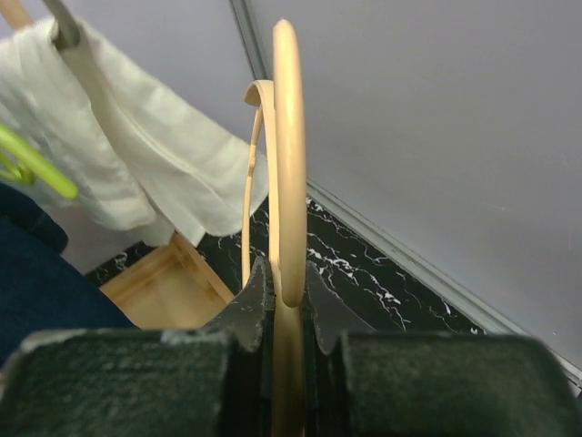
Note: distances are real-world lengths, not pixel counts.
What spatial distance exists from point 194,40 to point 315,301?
2.163 ft

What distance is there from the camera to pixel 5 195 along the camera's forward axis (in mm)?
263

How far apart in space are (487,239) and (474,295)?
9.9 centimetres

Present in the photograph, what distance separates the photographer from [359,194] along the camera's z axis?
0.680m

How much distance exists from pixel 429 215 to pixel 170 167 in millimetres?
399

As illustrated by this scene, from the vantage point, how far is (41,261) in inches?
10.22

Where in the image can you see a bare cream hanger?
[289,137]

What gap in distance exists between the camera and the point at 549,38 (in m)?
0.281

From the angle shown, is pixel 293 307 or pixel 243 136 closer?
pixel 293 307

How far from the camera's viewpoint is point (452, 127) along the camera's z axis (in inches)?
16.12

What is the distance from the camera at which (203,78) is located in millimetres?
674

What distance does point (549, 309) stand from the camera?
1.445ft

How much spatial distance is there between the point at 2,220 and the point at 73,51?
126 mm

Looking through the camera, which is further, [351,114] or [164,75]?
[164,75]

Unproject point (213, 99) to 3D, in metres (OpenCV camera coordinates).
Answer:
(-0.162, -0.244, 0.707)

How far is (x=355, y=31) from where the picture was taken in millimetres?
454

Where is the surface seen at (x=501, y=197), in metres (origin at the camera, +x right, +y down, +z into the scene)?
(0.238, -0.029, 0.407)
